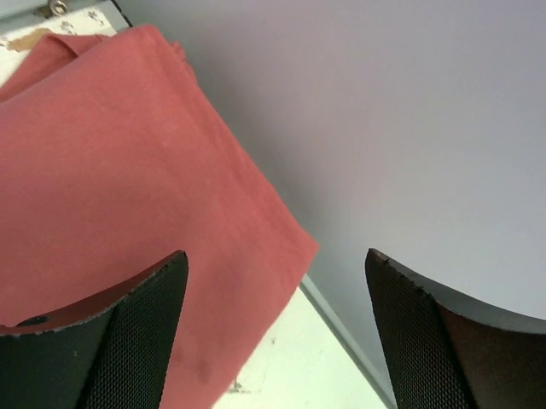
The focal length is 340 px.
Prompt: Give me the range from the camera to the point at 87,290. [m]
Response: 0.192 meters

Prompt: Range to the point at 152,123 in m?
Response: 0.225 meters

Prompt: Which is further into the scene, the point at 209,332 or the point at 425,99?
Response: The point at 209,332

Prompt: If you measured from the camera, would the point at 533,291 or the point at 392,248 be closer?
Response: The point at 533,291

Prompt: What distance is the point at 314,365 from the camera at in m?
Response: 0.302 meters

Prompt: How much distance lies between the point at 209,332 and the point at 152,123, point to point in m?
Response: 0.151 meters

